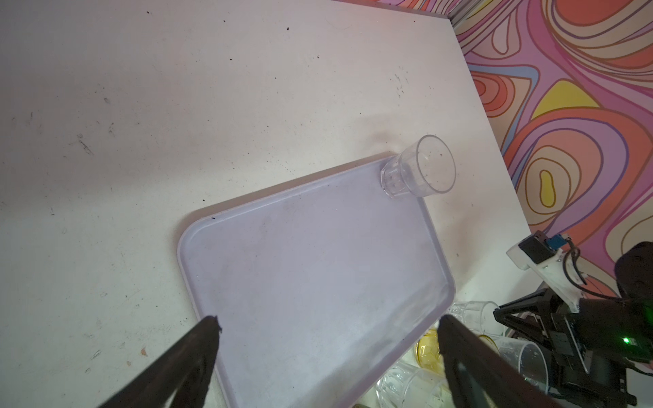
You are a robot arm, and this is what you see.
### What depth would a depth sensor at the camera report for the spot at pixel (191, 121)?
10.9 inches

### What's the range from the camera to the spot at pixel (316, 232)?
12.6 inches

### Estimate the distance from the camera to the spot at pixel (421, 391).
10.8 inches

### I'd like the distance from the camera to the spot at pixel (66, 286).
8.0 inches

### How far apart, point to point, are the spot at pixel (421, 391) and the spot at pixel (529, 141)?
25.6 inches

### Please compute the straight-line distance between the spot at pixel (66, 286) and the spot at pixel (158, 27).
11.1 inches

